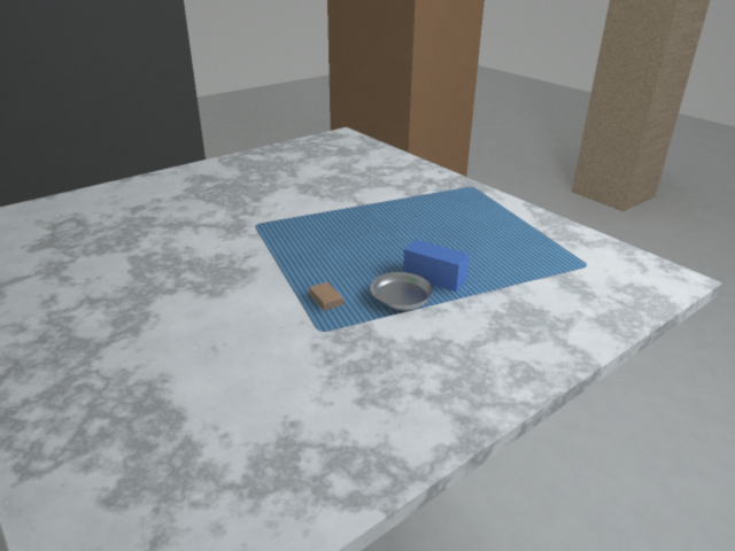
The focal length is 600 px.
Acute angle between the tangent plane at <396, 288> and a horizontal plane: 0°
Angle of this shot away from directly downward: 59°
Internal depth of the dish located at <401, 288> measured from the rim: 0.5 inches
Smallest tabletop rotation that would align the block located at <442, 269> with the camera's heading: 60°
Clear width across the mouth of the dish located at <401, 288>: 3.7 inches
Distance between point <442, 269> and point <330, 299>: 7.3 inches
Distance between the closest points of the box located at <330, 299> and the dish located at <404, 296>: 1.7 inches
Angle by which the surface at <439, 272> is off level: 90°
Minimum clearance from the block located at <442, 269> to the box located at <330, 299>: 5.0 inches
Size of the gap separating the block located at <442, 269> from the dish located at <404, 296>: 0.4 inches
